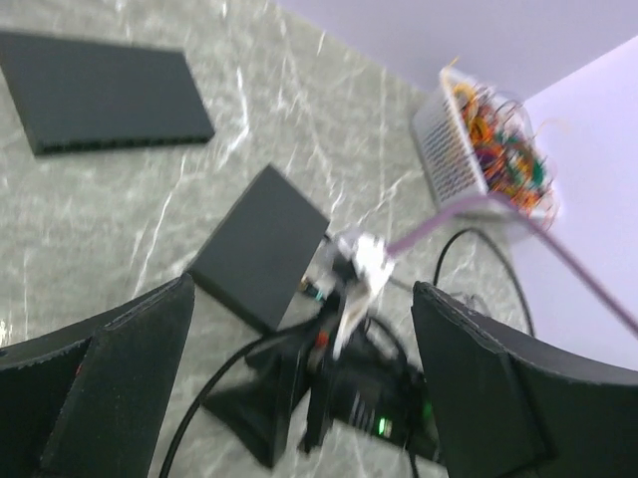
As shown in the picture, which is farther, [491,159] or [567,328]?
[567,328]

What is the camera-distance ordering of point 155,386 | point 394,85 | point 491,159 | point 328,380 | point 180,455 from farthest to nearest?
1. point 394,85
2. point 491,159
3. point 180,455
4. point 328,380
5. point 155,386

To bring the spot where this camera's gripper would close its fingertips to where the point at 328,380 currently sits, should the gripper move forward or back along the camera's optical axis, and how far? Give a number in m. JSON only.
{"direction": "forward", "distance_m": 0.098}

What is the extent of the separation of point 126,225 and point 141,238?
16 mm

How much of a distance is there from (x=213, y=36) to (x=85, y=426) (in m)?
0.50

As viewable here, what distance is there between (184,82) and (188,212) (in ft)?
0.45

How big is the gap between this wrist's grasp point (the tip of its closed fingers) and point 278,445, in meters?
0.17

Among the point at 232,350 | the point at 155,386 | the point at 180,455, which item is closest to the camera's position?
the point at 155,386

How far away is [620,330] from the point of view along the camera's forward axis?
691 mm

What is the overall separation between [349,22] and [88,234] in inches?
21.04

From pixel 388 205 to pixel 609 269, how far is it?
463 mm

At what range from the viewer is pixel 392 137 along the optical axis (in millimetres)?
671

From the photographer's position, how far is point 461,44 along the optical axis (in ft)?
2.28

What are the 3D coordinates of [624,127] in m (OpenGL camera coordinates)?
(0.576, 0.213, -0.724)

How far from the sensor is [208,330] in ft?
1.16

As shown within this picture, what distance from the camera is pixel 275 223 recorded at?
16.05 inches

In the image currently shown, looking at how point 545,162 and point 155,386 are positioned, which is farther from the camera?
point 545,162

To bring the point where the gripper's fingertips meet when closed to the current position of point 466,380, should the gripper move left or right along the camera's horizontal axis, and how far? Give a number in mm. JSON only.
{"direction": "right", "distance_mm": 42}

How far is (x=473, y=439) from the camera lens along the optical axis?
0.09 m

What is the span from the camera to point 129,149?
0.36 m

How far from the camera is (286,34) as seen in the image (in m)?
0.58

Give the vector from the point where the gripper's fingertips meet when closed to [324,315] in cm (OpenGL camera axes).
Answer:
(1.1, -4.0, -15.8)

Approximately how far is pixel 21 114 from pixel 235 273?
0.21 metres

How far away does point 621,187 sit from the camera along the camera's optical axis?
2.358 feet

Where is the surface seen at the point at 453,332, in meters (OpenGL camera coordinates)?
(0.037, -0.024, -0.105)

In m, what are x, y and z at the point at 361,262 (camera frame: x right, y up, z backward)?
(0.027, -0.013, -0.240)

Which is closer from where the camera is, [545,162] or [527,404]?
[527,404]
